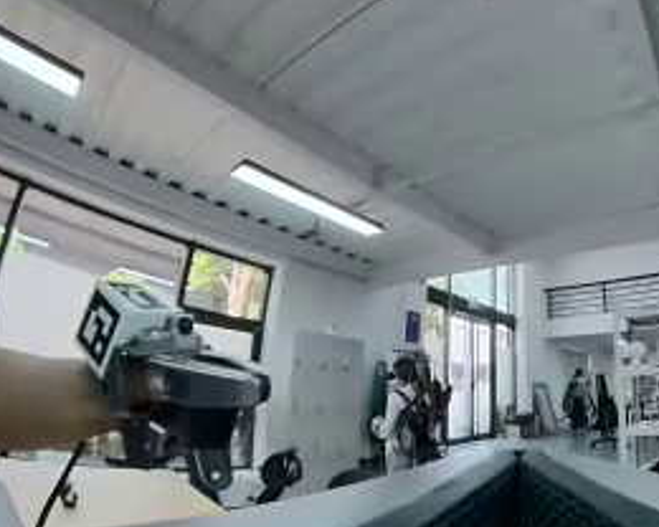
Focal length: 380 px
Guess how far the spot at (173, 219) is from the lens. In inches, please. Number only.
155.0
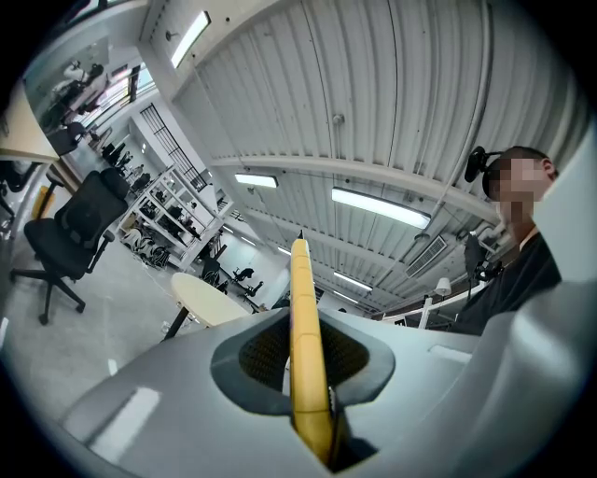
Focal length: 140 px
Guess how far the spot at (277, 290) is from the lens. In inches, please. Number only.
232.5
